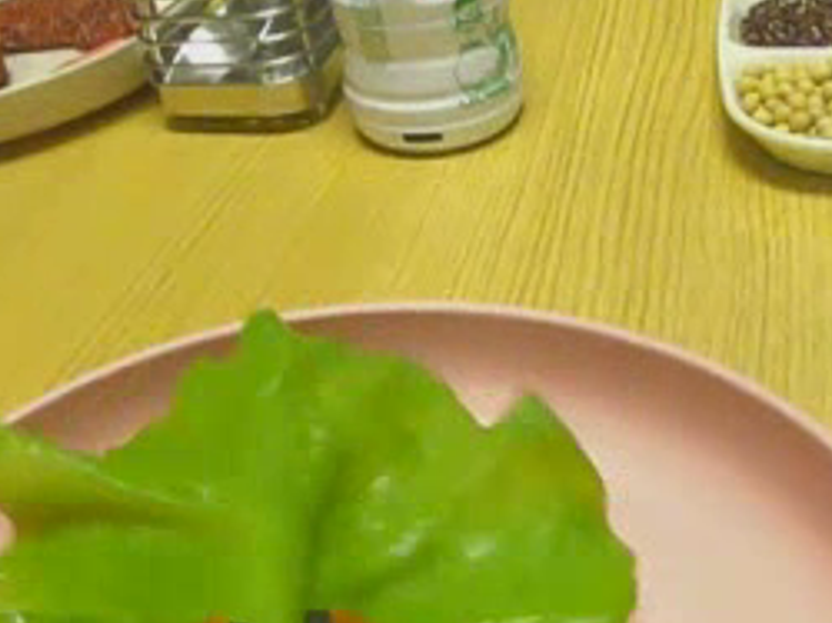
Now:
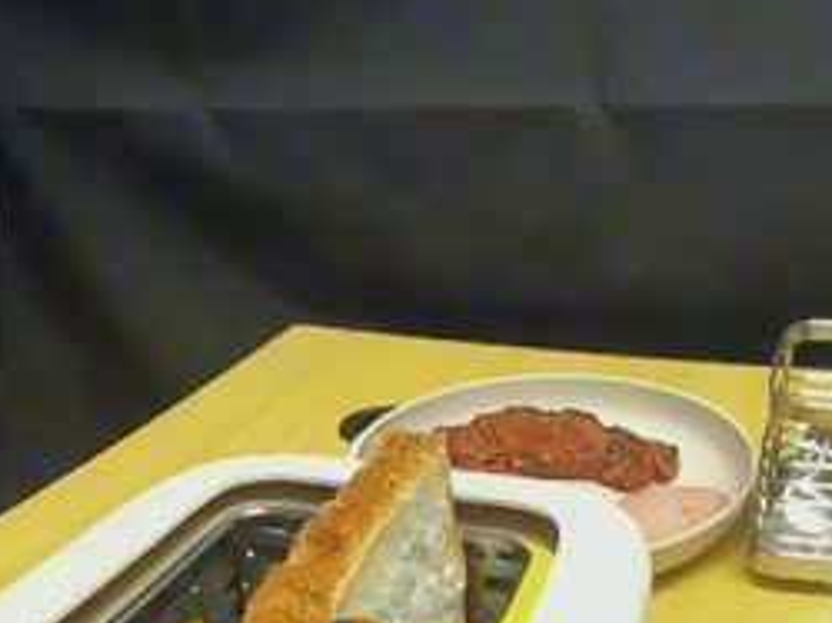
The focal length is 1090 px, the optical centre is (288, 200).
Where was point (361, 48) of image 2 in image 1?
out of view
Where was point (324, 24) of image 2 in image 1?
out of view
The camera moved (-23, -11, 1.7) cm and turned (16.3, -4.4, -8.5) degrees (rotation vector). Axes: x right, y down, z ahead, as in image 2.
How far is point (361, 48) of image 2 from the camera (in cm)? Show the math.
In image 1: out of view, so can't triangulate
Estimated depth ≈ 86.1 cm
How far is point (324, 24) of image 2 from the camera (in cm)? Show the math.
In image 1: out of view, so can't triangulate
Estimated depth ≈ 87.2 cm
